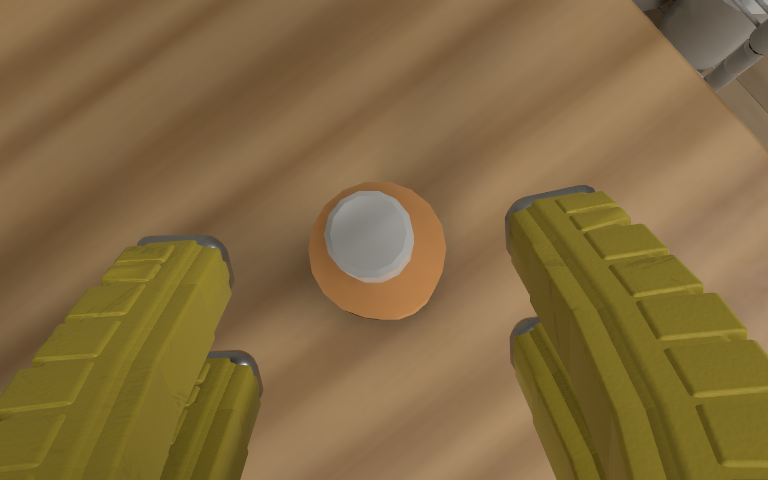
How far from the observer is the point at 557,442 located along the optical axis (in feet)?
0.401

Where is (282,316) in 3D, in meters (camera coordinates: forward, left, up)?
(0.370, 0.055, -0.042)

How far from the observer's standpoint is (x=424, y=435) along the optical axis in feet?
1.175

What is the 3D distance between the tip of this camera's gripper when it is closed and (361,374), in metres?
0.225

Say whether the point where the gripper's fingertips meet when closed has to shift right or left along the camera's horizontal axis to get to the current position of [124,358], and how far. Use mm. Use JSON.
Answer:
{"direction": "left", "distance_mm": 38}

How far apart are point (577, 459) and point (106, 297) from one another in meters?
0.086

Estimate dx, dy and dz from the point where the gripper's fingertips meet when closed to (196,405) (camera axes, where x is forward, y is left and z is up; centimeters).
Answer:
(-0.8, 3.7, -1.8)

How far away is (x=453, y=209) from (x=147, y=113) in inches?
7.18

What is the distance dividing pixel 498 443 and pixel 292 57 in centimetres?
24.1

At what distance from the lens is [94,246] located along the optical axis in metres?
0.380

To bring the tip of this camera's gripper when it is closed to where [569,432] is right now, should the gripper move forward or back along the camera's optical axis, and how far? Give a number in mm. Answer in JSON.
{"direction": "back", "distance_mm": 25}

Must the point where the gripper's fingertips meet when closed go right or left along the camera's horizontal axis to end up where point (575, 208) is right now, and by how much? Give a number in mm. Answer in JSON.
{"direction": "right", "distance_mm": 38}

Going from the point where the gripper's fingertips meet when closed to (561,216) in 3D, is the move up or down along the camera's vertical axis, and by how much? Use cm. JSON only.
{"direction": "up", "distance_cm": 2.0}

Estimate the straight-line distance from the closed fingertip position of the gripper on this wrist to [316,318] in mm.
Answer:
227

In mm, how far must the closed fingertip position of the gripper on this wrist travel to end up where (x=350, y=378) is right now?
226

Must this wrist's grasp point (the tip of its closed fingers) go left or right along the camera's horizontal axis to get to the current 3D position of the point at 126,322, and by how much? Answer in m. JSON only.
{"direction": "left", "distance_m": 0.041}

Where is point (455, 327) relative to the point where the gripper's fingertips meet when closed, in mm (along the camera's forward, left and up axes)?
(218, -40, -31)

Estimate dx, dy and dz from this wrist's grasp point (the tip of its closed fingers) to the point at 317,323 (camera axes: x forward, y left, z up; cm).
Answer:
(22.2, 3.4, -2.9)

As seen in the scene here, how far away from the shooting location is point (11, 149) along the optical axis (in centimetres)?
38.9

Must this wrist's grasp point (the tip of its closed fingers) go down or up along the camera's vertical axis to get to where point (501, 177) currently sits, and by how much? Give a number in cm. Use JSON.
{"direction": "up", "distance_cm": 5.0}
